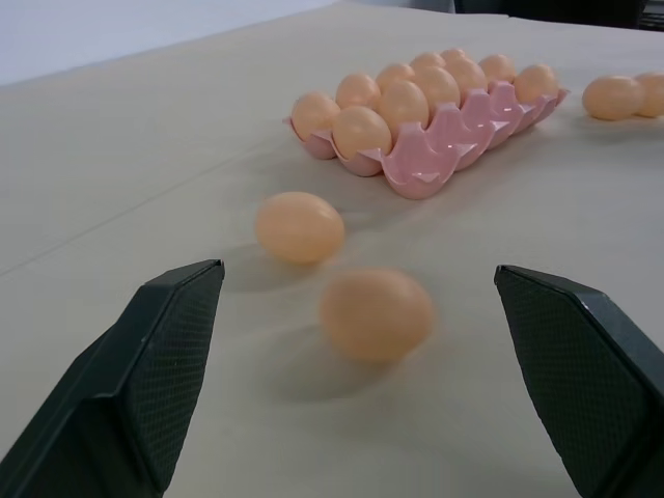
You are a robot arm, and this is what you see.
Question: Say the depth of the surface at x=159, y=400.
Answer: 0.066 m.

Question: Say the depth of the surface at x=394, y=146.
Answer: 0.267 m.

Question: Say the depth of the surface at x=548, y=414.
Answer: 0.079 m.

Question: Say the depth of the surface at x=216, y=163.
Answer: 0.319 m.

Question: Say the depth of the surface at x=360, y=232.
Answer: 0.242 m.

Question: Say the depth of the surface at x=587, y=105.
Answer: 0.358 m.

